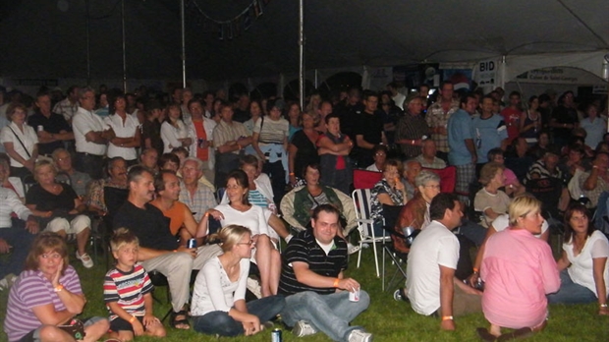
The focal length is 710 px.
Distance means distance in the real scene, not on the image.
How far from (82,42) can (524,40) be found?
11.6 metres

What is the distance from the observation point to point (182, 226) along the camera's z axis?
19.2ft

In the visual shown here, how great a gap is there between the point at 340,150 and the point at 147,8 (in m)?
10.7

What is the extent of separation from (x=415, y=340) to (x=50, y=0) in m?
14.7

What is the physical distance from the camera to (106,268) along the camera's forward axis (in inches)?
255

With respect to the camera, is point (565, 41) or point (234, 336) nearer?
point (234, 336)

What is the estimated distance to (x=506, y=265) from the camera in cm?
448

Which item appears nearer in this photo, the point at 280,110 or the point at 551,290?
the point at 551,290

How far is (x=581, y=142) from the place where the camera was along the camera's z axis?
361 inches

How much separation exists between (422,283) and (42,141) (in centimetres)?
536

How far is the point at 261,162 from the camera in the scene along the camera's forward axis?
8680 millimetres

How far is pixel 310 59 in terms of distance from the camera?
15055 mm

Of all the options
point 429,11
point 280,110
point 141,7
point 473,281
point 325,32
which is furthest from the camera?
point 141,7

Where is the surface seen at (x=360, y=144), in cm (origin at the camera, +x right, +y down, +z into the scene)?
(70, -32, 884)

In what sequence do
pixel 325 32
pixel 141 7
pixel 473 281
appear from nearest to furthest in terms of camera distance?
1. pixel 473 281
2. pixel 325 32
3. pixel 141 7

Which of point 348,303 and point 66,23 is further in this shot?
point 66,23

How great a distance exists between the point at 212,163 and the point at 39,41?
36.3ft

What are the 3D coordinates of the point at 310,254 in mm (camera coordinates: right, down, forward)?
(43, 560, 4789)

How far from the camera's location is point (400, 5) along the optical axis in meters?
11.4

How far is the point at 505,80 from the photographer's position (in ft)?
37.3

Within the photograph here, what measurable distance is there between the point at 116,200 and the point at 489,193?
3.57 m

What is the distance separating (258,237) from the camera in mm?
5250

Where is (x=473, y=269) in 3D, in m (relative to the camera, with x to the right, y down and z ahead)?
(1.33, 0.78, 5.59)
